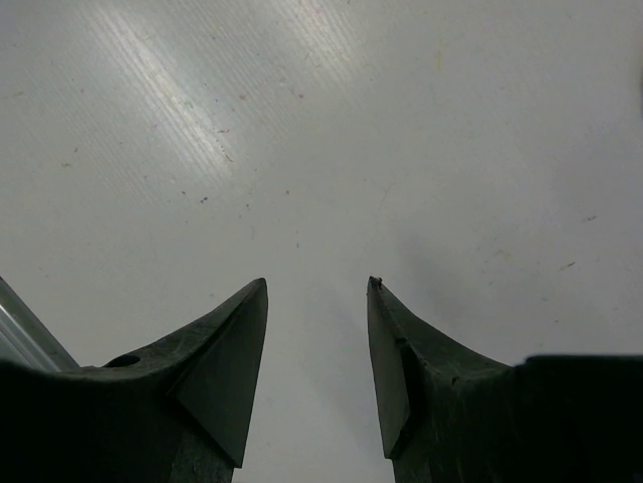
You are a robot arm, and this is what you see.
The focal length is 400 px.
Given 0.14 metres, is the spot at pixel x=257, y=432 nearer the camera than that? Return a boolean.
false
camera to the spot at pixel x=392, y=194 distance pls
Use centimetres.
About 28.2 centimetres.
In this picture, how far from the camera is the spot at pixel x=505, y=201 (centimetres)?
Somewhere near 27.8 centimetres.
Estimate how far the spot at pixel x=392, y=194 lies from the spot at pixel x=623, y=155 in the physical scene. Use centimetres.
It comes to 15.8 centimetres.
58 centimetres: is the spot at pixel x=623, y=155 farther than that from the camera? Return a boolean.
false
